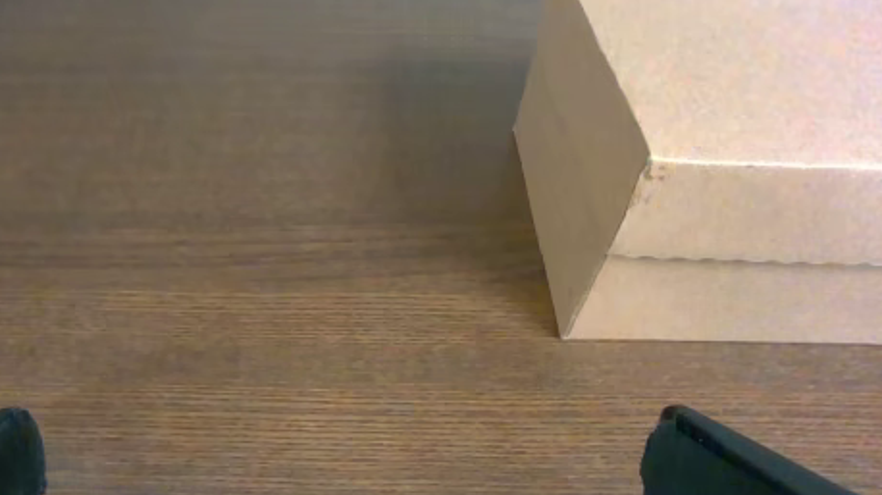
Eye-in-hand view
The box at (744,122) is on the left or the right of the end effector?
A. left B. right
B

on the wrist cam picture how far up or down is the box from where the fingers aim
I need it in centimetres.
1.5 cm up

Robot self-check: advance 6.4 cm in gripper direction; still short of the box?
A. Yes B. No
A

